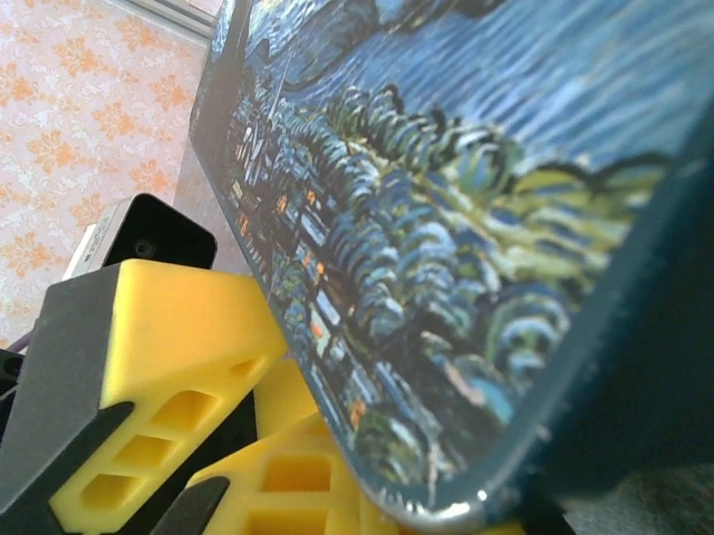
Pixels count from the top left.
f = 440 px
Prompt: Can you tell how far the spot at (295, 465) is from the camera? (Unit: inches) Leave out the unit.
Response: 2.9

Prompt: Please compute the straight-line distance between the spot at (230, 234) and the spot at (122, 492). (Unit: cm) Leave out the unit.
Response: 28.0

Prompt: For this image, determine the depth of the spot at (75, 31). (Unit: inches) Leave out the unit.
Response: 23.9

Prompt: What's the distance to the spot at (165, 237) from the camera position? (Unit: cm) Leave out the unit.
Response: 17.4

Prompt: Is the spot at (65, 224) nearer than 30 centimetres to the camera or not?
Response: no

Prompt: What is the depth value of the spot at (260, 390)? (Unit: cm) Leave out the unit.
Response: 15.6

